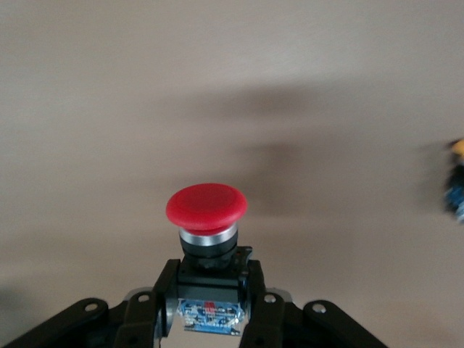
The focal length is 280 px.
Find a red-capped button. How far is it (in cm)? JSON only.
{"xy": [204, 209], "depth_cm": 12.9}
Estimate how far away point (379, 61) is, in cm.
27.1
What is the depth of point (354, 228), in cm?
32.8
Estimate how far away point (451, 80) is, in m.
0.268
